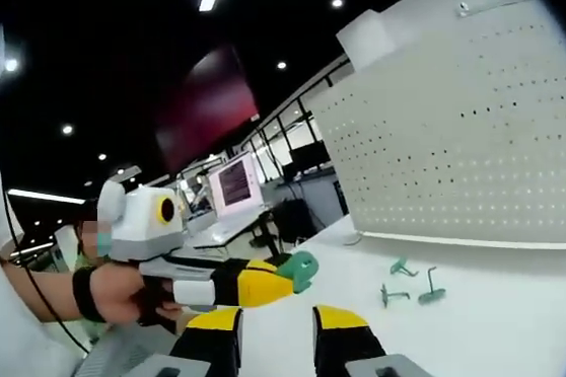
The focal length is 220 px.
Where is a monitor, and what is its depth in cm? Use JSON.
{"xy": [234, 180], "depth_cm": 89.5}
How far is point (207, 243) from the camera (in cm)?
70.4
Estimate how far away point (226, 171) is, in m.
0.92
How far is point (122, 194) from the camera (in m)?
0.15
